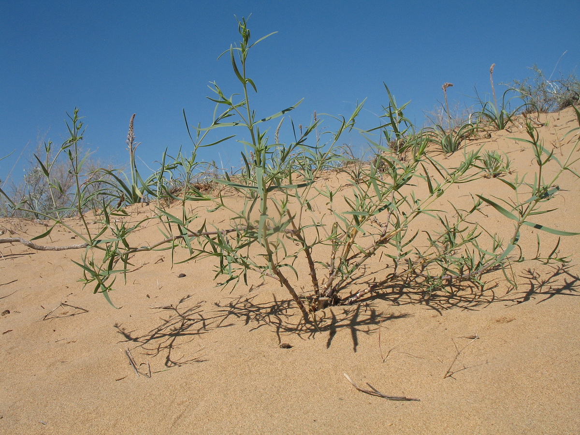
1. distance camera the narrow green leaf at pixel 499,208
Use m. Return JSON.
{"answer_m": 0.670}
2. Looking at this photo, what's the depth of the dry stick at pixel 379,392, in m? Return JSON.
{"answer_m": 0.629}
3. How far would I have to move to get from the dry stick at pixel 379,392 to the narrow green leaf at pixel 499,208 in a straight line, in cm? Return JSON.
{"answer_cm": 29.2}
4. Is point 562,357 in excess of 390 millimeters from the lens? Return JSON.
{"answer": true}
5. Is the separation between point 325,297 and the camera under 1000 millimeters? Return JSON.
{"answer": true}
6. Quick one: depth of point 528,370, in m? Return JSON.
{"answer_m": 0.620}
